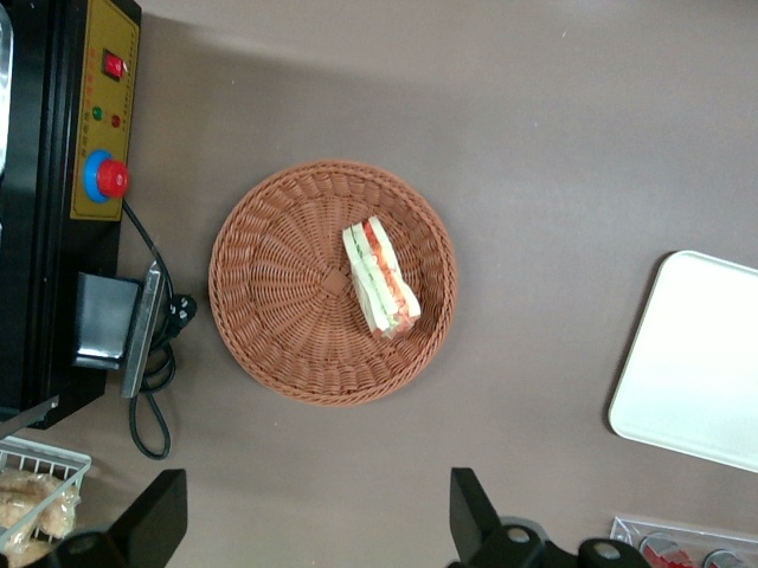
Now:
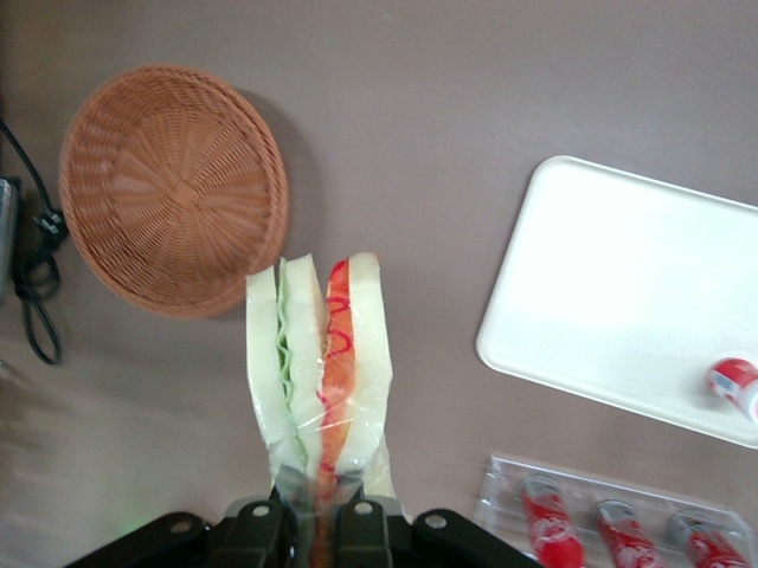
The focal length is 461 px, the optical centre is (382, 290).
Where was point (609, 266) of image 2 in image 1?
[718, 342]
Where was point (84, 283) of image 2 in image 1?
[203, 370]
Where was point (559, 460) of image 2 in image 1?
[675, 517]
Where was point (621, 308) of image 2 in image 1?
[728, 377]
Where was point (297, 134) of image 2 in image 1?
[447, 224]
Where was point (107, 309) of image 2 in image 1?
[228, 396]
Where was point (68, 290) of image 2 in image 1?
[183, 378]
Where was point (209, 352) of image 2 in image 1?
[340, 435]
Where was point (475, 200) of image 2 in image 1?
[606, 286]
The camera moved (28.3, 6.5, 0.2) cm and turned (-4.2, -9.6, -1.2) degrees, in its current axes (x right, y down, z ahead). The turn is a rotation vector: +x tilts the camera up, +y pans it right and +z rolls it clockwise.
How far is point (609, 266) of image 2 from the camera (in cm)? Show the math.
Match in image 1: (718, 342)
Lens distortion: small
Without the rotation = (718, 342) rotated by (4.2, 9.6, 1.2) degrees = (850, 322)
Parallax in x = 850 - 609 = 241 px
Pixels from centre = 850 - 382 = 468 px
Depth = (focal length * move right - pixels from centre * move ahead) / parallax = (461 * 28.3 - 468 * 0.2) / 241 = (13046.3 - 93.6) / 241 = 12952.7 / 241 = 53.7 cm
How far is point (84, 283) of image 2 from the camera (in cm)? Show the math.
Match in image 1: (203, 370)
Lens distortion: small
Without the rotation = (203, 370) rotated by (4.2, 9.6, 1.2) degrees = (287, 330)
Parallax in x = 287 - 84 = 203 px
Pixels from centre = 287 - 382 = -95 px
Depth = (focal length * move right - pixels from centre * move ahead) / parallax = (461 * 28.3 - (-95) * 0.2) / 203 = (13046.3 - (-19)) / 203 = 13065.3 / 203 = 64.4 cm
